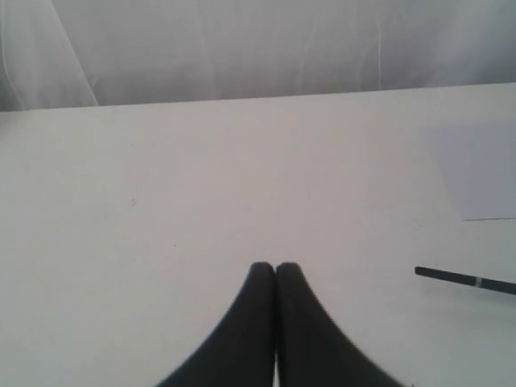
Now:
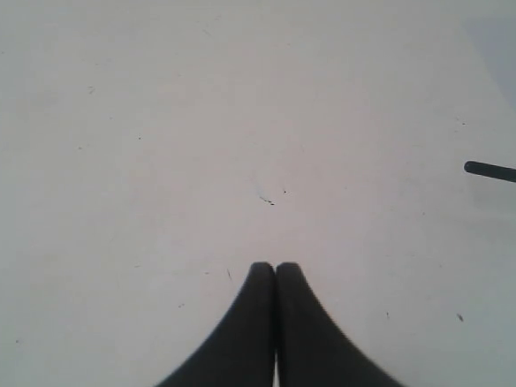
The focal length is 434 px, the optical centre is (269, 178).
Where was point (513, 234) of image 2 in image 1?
[448, 321]
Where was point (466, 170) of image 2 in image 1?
[416, 272]
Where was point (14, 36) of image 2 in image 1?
[68, 155]
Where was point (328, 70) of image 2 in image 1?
[316, 181]
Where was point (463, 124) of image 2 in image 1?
[417, 229]
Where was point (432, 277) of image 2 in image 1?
[390, 357]
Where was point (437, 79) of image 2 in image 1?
[399, 188]
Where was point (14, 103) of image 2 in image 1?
[79, 220]
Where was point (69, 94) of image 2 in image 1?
[120, 210]
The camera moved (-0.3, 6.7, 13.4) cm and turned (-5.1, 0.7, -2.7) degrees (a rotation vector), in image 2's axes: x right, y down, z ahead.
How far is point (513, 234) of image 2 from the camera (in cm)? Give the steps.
Same point in image 1: (448, 321)
Lens distortion: small
Corrected for the turn = (448, 321) rotated by (5.1, -0.7, 2.7) degrees = (432, 287)
Parallax in x = 432 - 513 = -81 px
Pixels from centre = 432 - 269 = 163 px
Depth = (focal length * move right - pixels from centre * move ahead) / parallax = (434 * (-0.3) - 163 * 13.4) / (-81) = (-130.2 - 2184.2) / (-81) = -2314.4 / (-81) = 28.6 cm
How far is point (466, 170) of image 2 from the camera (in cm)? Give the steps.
Same point in image 1: (416, 272)
Lens distortion: small
Corrected for the turn = (416, 272) rotated by (5.1, -0.7, 2.7) degrees = (404, 238)
Parallax in y = 238 - 170 = 68 px
Pixels from centre = 238 - 178 = 60 px
Depth = (focal length * move down - pixels from centre * move ahead) / parallax = (434 * 6.7 - 60 * 13.4) / 68 = (2907.8 - 804) / 68 = 2103.8 / 68 = 30.9 cm
